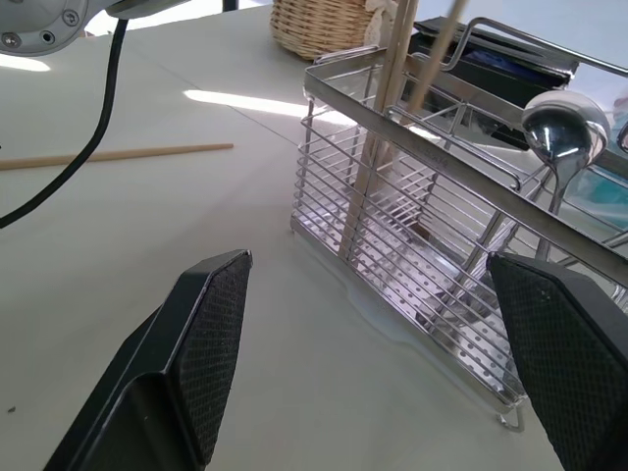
* **the spot at <264, 245>/the spot at <243, 285> closer to camera:** The spot at <243, 285>.
* **nearer of the spot at <29, 27> and the spot at <418, 60>:** The spot at <29, 27>.
* **range offset the spot at <353, 196> behind the spot at <498, 201>:** 8.3 centimeters.
* **lens-to-spot at <497, 265> distance:** 9.6 centimeters.
